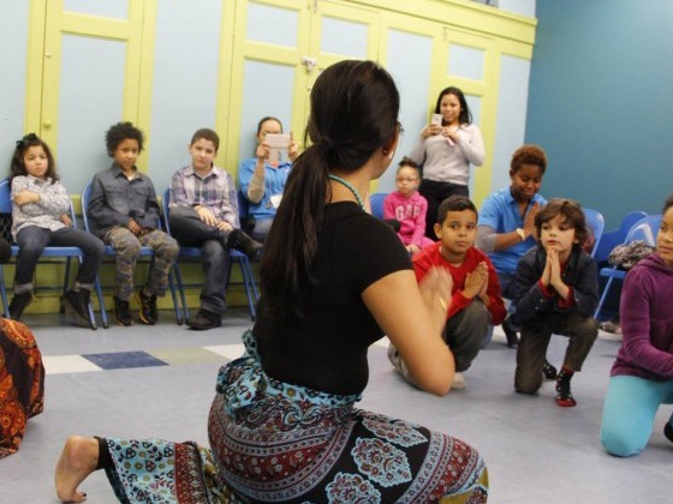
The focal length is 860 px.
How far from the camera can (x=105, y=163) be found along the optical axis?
4.95 m

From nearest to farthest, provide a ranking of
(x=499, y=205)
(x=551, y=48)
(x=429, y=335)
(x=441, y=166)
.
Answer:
(x=429, y=335) → (x=499, y=205) → (x=441, y=166) → (x=551, y=48)

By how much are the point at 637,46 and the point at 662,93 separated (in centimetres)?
44

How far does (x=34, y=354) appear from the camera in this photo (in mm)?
2605

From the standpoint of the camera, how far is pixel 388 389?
11.9 feet

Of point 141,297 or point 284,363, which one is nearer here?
point 284,363

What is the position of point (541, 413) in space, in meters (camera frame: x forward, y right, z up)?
(3.45, 0.81, -0.64)

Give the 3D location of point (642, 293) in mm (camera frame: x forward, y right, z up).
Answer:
(2943, 1025, -139)

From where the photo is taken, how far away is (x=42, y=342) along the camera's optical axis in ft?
13.2

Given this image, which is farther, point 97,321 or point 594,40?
point 594,40

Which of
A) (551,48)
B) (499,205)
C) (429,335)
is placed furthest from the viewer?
(551,48)

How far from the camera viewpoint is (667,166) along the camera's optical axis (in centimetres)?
632

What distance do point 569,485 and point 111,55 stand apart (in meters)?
3.56

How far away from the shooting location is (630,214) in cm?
614

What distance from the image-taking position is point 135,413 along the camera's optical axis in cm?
295

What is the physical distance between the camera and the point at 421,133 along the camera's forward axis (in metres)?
6.14

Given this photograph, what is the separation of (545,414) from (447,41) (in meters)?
3.80

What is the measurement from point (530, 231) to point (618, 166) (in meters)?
2.58

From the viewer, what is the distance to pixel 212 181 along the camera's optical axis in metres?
5.12

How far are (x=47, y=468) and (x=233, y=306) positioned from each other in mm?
3349

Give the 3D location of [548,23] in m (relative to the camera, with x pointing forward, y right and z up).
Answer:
(7.13, 1.73, 1.87)

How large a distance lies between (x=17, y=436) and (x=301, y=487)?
4.36ft

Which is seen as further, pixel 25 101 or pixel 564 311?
pixel 25 101
